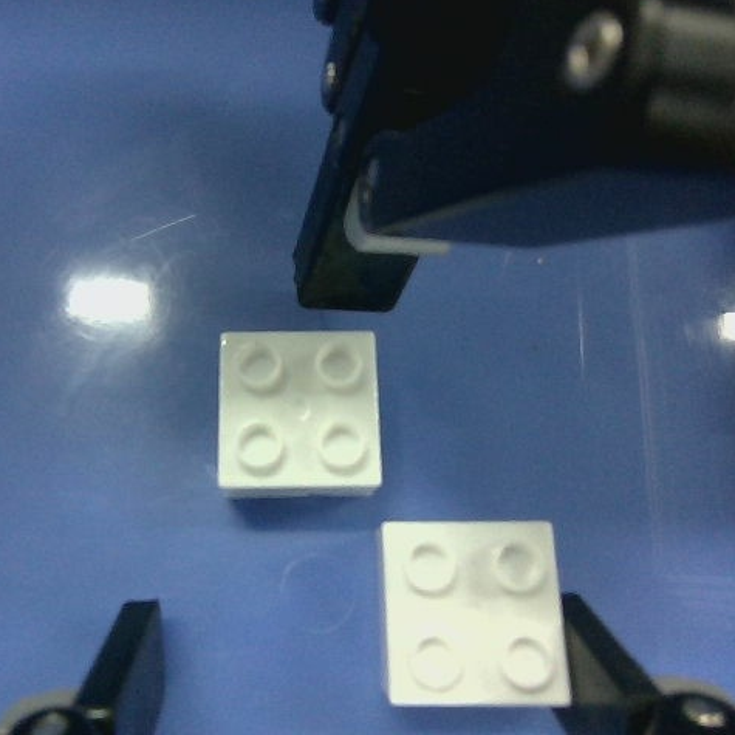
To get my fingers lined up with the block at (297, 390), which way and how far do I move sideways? Roughly 1.1 cm left for the block at (297, 390).
